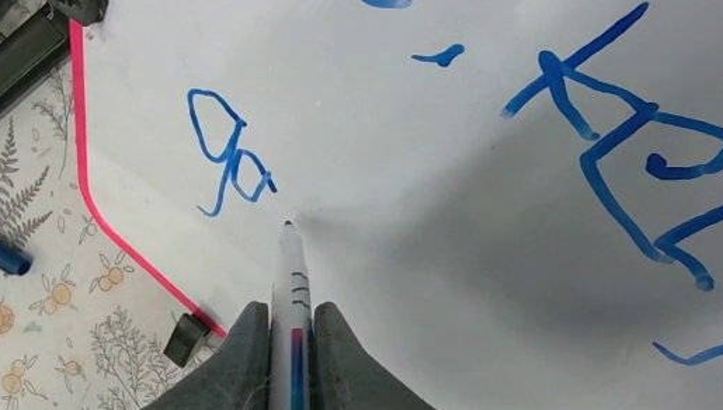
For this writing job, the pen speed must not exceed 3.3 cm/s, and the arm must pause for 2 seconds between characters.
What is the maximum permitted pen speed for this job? The maximum permitted pen speed is 3.3 cm/s.
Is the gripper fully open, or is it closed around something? The gripper is closed around an object held between its two dark fingers.
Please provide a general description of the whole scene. A gripper with dark fingers holds a pen-like object over a white writing surface that bears several blue handwritten strokes. A bright pink strip runs along the left edge of the surface, with dark clip-like pieces on it. Beyond that edge lies a pale surface with a printed plant design.
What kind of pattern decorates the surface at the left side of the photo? It has a botanical pattern of leafy sprigs and round orange shapes on a pale background.
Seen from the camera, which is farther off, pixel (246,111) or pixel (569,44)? pixel (246,111)
